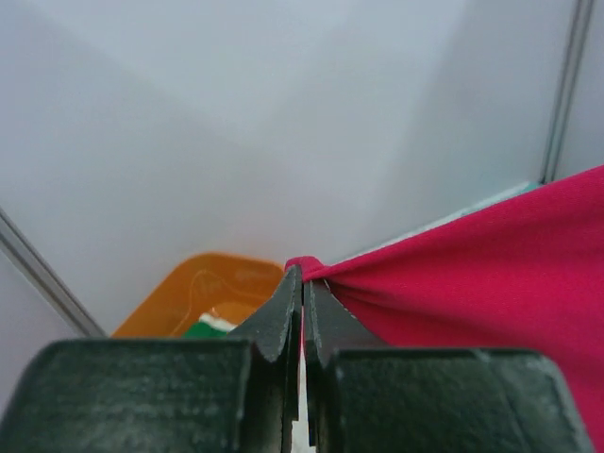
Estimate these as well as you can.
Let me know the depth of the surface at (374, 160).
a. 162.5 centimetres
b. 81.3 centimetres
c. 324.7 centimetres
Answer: b. 81.3 centimetres
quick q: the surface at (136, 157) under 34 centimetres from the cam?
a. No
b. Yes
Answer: a. No
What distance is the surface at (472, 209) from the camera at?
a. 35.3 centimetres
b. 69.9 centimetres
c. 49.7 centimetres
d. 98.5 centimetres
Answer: d. 98.5 centimetres
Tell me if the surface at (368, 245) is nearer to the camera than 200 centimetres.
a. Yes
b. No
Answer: a. Yes
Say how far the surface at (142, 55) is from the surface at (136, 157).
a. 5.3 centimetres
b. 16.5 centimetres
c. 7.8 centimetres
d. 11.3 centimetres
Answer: b. 16.5 centimetres
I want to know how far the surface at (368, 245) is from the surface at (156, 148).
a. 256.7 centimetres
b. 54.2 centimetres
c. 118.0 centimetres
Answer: b. 54.2 centimetres
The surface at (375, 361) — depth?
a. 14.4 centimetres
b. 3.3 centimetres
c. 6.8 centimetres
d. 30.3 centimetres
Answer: b. 3.3 centimetres
